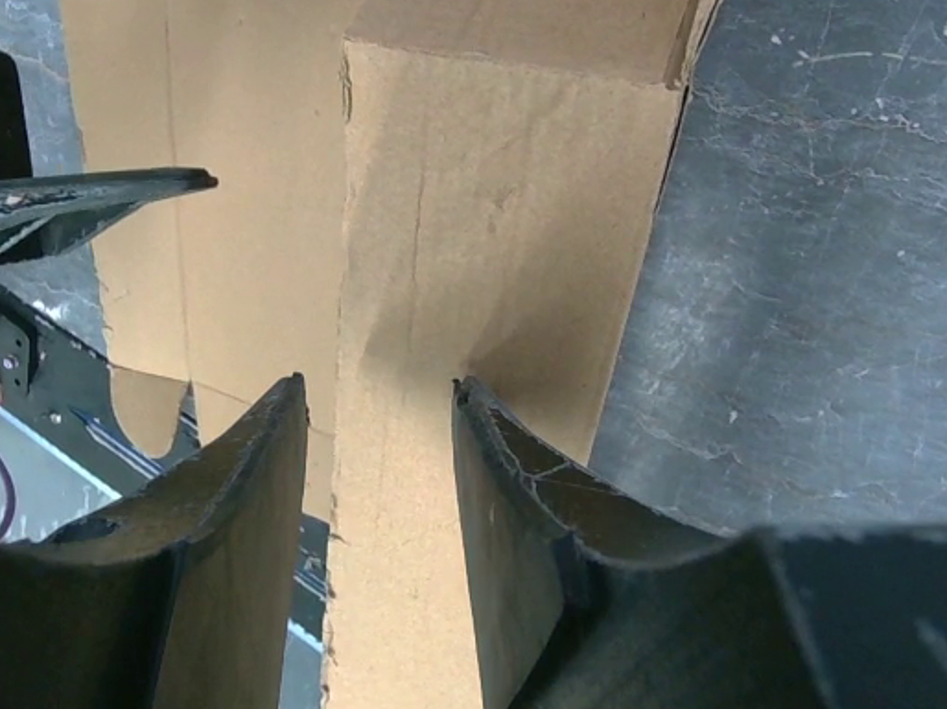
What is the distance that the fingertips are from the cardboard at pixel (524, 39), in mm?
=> 74
